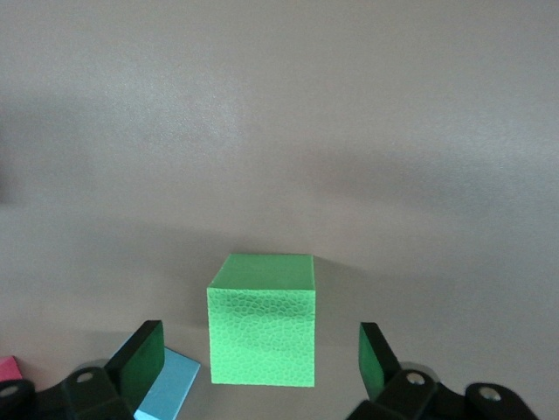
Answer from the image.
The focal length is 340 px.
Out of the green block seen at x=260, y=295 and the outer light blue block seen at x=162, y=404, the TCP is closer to the green block.
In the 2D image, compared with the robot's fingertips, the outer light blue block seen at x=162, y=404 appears lower.
